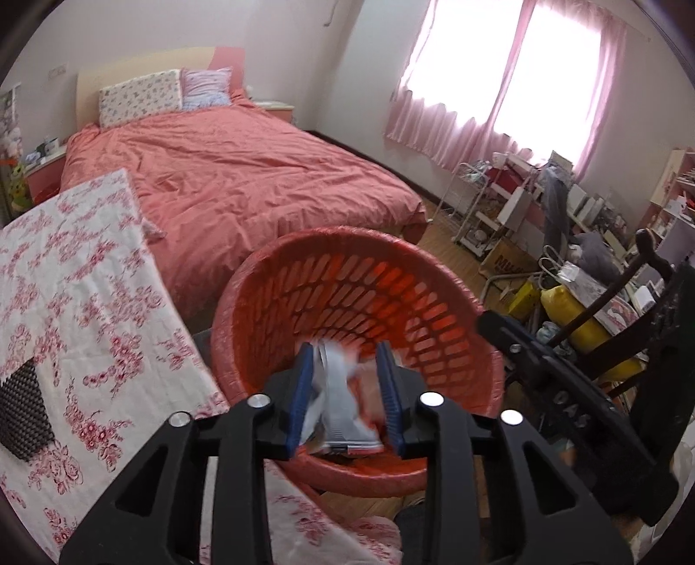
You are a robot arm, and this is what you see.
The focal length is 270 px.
- Check whether the camera can see a coral cover.
= Yep
- The spot at (150, 214): more than 0.33 m from the lens or not?
= Yep
- If I drew a straight line from the spot at (481, 272) to the spot at (417, 269), how long would it be? Give it in m. Digits only.
= 1.61
